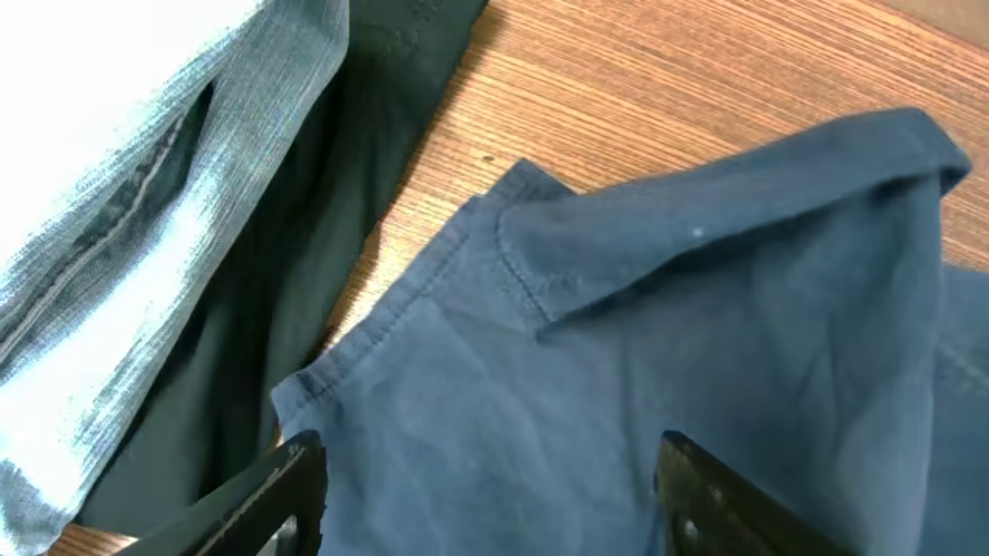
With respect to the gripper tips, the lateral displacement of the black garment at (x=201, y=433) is 10 cm to the left.
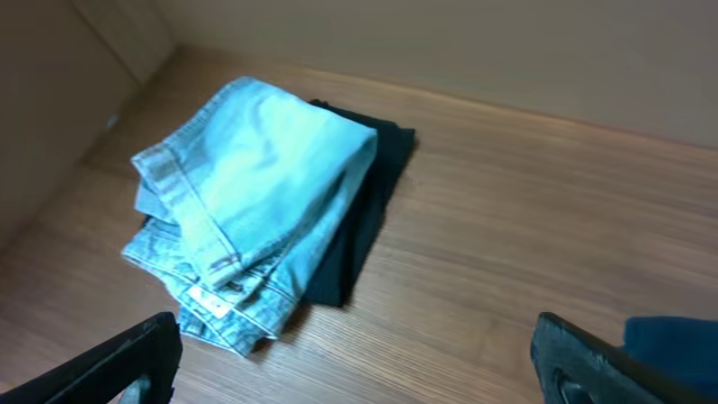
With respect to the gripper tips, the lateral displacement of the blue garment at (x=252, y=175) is 12 cm to the left.
